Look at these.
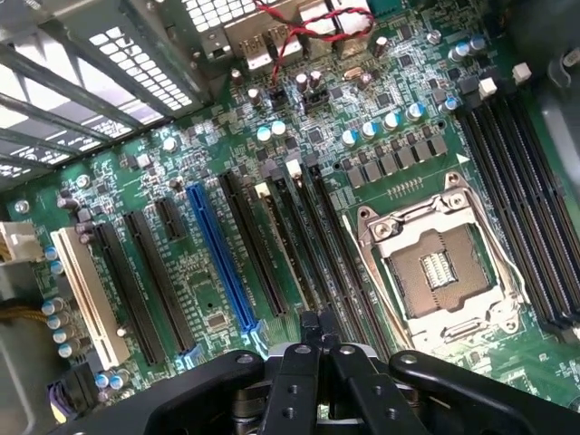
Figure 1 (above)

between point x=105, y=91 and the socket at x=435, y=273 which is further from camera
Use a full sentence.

Given point x=105, y=91 and the socket at x=435, y=273, the farther one from the lens is the socket at x=435, y=273.

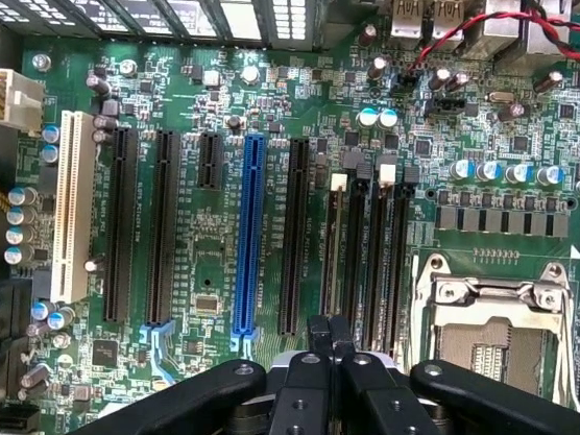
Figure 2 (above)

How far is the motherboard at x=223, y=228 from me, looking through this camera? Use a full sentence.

The camera sees the motherboard at x=223, y=228 at a depth of 19.5 cm.

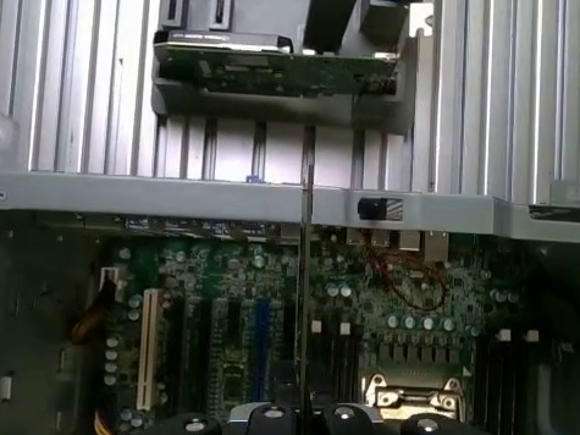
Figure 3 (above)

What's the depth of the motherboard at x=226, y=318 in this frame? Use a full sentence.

From the lens, the motherboard at x=226, y=318 is about 34.7 cm away.

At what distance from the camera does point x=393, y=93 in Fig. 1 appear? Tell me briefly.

Point x=393, y=93 in Fig. 1 is at a depth of 21.1 cm.

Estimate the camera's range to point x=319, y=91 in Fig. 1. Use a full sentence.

Looking through the camera, point x=319, y=91 in Fig. 1 is about 20.2 cm away.

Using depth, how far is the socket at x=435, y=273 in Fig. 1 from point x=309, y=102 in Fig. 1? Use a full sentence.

Point x=309, y=102 in Fig. 1 lies at a distance from the socket at x=435, y=273 in Fig. 1 of about 12.3 cm.

